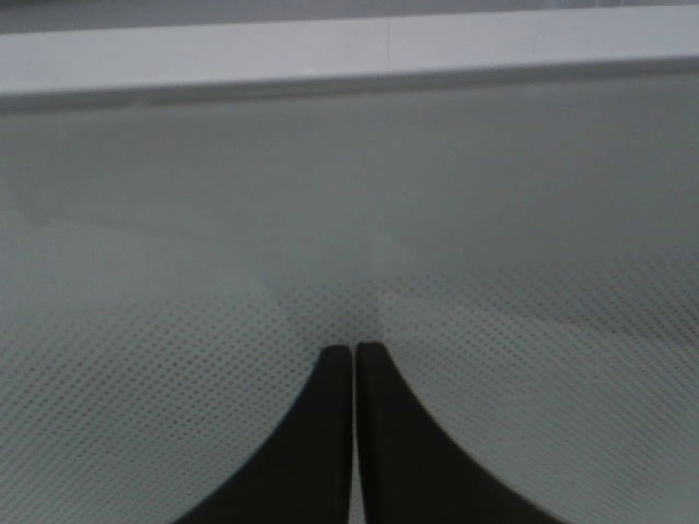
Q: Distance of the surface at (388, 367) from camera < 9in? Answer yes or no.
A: yes
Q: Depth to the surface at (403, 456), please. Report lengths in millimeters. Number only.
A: 75
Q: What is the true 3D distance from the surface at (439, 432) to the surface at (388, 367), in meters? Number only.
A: 0.023
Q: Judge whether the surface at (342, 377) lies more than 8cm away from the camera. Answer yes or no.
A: yes
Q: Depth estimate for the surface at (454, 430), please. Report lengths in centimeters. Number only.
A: 13.8
